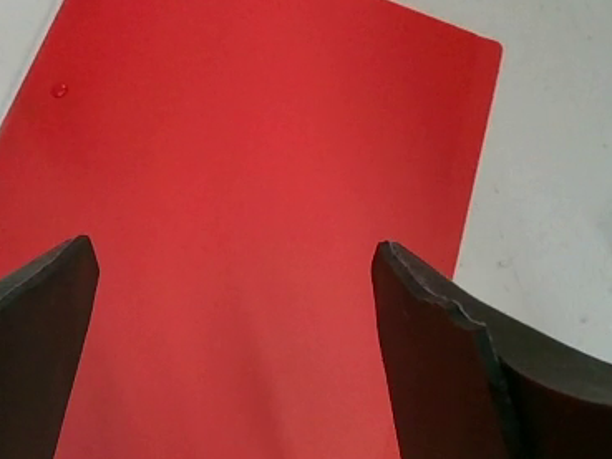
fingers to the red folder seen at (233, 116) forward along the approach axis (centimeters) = 16
